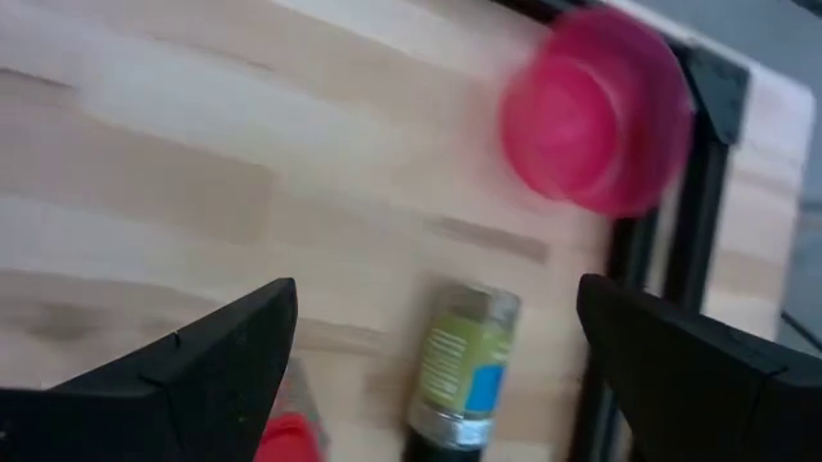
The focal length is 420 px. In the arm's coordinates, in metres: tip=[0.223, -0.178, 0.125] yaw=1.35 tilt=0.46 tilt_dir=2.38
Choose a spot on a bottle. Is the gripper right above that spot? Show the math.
Bottle: at (463, 366)
Spot straight below the gripper: (368, 265)
Offset right in the picture ≈ 0.045 m
Offset up in the picture ≈ -0.050 m
Picture right, in the arm's axes = (cos(yaw), sin(yaw)) = (cos(1.35), sin(1.35)) = (0.219, 0.976)
Picture up, in the arm's axes = (-sin(yaw), cos(yaw)) = (-0.976, 0.219)
Move = offset right × picture right + offset up × picture up = 0.045 × (0.219, 0.976) + (-0.050) × (-0.976, 0.219) = (0.059, 0.033) m
New position = tip + move = (0.223, -0.178) + (0.059, 0.033) = (0.282, -0.145) m
Distance to move = √(0.059² + 0.033²) = 0.068 m
Lined up (within 0.02 m)? 0.068 ≥ 0.02, so no
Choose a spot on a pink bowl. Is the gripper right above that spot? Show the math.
Pink bowl: at (591, 108)
Spot straight below the gripper: (368, 265)
Offset right in the picture ≈ 0.153 m
Offset up in the picture ≈ 0.105 m
Picture right, in the arm's axes = (cos(yaw), sin(yaw)) = (cos(1.35), sin(1.35)) = (0.219, 0.976)
Picture up, in the arm's axes = (-sin(yaw), cos(yaw)) = (-0.976, 0.219)
Move = offset right × picture right + offset up × picture up = 0.153 × (0.219, 0.976) + 0.105 × (-0.976, 0.219) = (-0.069, 0.172) m
New position = tip + move = (0.223, -0.178) + (-0.069, 0.172) = (0.154, -0.006) m
Distance to move = √((-0.069)² + 0.172²) = 0.185 m
Lined up (within 0.02 m)? 0.185 ≥ 0.02, so no
